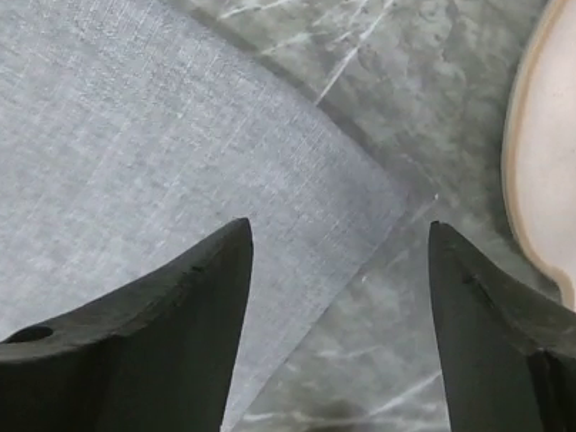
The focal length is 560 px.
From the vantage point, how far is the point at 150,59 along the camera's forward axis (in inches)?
8.07

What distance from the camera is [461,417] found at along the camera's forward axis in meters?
0.100

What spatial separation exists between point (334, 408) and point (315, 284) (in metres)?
0.063

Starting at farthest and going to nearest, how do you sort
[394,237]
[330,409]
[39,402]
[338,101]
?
[330,409]
[394,237]
[338,101]
[39,402]

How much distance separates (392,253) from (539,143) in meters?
0.076

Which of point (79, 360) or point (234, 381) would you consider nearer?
point (79, 360)

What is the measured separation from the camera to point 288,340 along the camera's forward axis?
0.248 meters

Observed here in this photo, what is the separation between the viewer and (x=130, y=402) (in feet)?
0.250

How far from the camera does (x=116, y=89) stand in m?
0.207

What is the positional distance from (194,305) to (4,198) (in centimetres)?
14.7

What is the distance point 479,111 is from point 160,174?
129 mm

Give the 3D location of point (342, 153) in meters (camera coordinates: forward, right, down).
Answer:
(0.222, 0.022, -0.025)

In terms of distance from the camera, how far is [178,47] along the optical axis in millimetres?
204

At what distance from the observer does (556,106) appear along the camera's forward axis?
20.5 centimetres

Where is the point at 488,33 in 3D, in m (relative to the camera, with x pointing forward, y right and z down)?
(0.210, 0.079, -0.072)

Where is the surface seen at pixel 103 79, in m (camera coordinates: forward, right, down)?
(0.206, -0.066, -0.049)

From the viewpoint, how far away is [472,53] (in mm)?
213

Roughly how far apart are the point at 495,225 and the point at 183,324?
18.0 centimetres

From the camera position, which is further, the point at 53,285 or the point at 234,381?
the point at 234,381

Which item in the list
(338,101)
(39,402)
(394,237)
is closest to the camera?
(39,402)

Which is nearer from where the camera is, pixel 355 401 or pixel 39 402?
pixel 39 402

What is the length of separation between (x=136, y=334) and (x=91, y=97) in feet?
0.487

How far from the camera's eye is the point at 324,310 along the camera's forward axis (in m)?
0.245
